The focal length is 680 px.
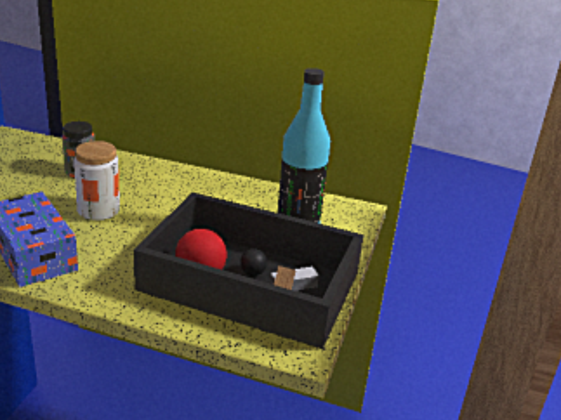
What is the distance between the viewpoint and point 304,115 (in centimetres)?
108.1

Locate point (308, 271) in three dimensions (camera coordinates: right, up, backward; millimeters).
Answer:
(43, -96, -1072)

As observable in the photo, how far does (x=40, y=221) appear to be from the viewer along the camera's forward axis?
1057mm

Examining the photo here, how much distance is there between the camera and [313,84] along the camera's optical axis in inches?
41.56

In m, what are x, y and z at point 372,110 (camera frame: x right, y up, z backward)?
(0.204, 0.222, -1.532)

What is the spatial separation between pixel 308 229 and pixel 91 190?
382 millimetres

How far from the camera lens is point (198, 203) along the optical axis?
1154 millimetres

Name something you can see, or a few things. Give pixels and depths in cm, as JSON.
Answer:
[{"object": "bottle", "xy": [304, 155], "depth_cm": 109.2}, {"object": "box", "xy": [32, 238], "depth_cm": 101.3}, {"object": "jar", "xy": [96, 181], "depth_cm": 115.0}]

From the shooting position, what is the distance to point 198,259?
101.9 cm

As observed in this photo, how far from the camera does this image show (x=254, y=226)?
1136mm

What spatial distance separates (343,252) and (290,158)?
6.76 inches

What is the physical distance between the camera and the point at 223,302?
984 millimetres

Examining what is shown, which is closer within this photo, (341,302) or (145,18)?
(341,302)

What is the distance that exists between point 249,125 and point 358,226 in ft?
1.637

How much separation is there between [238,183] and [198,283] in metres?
0.412

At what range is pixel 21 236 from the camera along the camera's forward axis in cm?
101.5
